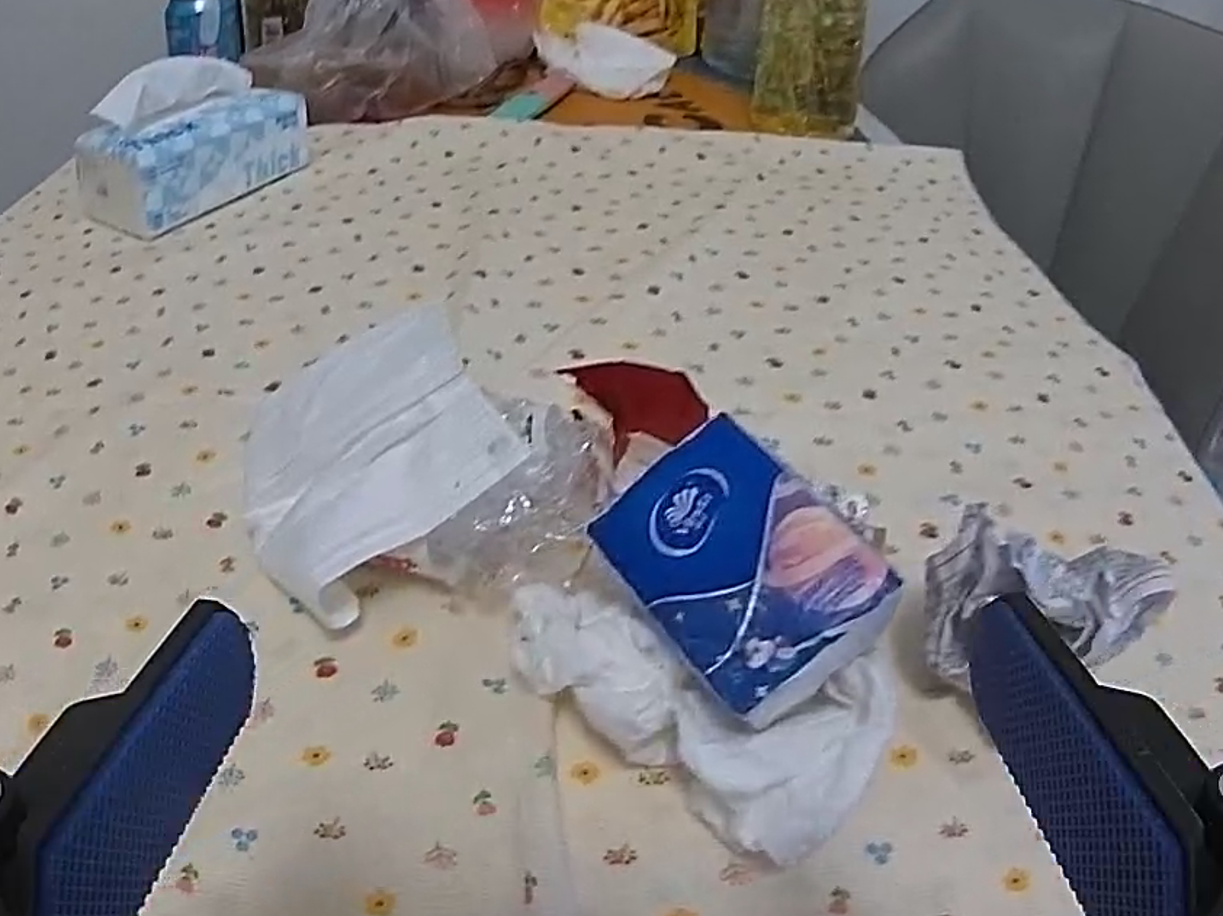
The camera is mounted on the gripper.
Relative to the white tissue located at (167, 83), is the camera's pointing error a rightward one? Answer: yes
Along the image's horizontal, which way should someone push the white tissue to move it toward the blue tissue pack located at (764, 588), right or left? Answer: right
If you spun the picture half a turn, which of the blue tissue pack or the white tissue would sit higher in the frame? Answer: the blue tissue pack
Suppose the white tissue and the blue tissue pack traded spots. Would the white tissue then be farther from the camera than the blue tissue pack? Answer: no
